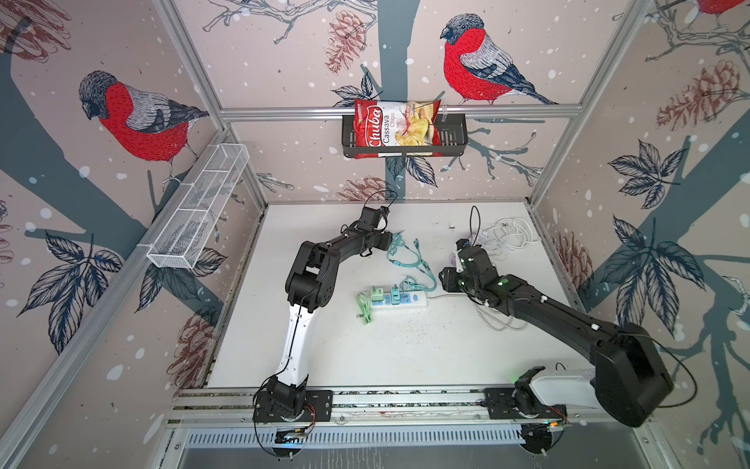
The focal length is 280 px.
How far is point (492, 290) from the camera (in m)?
0.624
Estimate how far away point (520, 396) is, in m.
0.660
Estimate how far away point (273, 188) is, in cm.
124.2
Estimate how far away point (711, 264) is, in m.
0.593
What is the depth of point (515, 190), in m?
1.247
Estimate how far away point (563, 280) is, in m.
1.040
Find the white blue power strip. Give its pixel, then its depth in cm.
(406, 298), 91.7 cm
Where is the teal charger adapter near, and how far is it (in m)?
(395, 292), 0.881 m
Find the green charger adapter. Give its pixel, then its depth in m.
(377, 294), 0.881 m
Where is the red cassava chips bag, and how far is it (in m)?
(383, 129), 0.909 m
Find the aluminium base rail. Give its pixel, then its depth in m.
(374, 419), 0.728 m
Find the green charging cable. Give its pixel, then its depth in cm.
(365, 304), 90.6 cm
